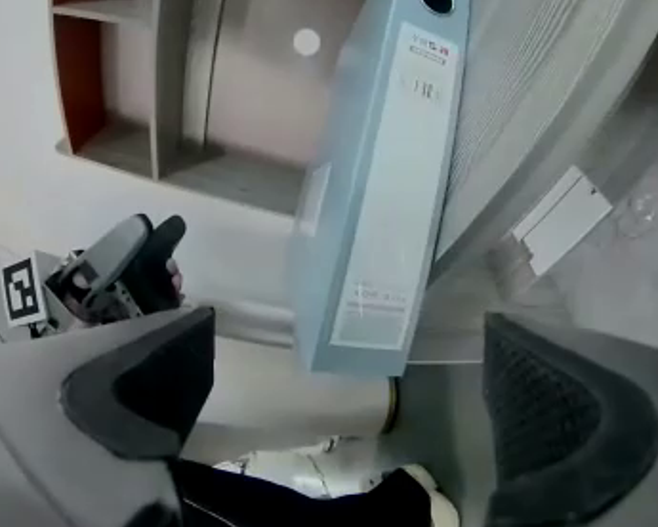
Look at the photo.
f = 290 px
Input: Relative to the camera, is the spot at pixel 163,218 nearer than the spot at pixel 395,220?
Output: No
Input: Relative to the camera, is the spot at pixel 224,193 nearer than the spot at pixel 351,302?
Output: No
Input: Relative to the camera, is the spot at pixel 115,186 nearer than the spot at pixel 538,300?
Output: No
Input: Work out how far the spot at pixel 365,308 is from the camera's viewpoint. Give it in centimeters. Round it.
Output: 16 cm
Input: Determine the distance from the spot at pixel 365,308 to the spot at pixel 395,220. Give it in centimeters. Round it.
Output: 5 cm
